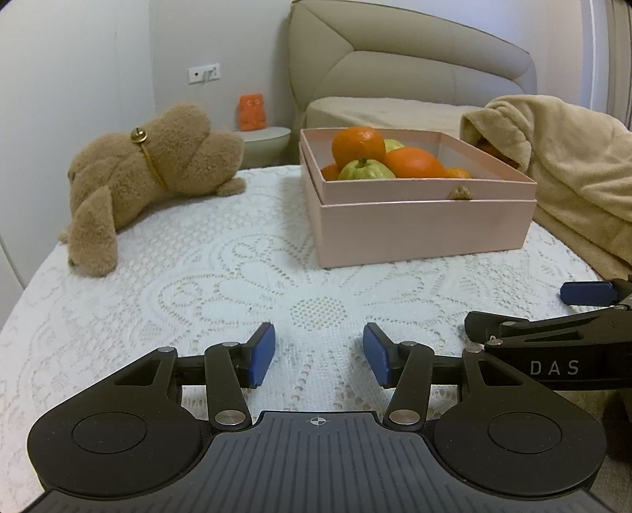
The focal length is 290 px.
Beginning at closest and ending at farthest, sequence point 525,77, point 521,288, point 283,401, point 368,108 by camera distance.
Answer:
point 283,401 → point 521,288 → point 368,108 → point 525,77

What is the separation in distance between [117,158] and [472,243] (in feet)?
1.13

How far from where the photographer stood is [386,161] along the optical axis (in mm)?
257

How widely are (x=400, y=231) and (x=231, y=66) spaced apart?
4.982ft

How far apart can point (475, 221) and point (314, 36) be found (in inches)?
53.98

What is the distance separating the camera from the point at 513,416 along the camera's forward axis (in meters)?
0.05

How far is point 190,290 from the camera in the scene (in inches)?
7.87

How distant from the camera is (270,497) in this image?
0.127 ft

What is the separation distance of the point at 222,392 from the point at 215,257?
176 mm

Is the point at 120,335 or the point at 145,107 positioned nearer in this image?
the point at 120,335

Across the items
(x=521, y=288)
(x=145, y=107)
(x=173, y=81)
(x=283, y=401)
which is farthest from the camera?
(x=173, y=81)

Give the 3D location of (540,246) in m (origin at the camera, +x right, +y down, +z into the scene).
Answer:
(0.228, -0.015, 0.240)

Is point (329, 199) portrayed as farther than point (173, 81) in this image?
No

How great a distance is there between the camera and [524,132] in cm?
28.2

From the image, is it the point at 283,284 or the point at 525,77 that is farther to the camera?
the point at 525,77

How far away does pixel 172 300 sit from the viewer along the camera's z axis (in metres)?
0.19

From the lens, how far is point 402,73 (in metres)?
1.26

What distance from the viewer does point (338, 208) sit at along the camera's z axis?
19.1 cm

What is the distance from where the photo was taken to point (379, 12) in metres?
1.08

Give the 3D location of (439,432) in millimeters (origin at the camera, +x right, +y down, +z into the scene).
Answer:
(27, 38, 53)

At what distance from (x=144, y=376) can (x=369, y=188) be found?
165mm

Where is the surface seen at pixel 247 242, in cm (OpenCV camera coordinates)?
(-6.0, -1.6, 25.0)

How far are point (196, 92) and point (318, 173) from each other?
150.1 cm
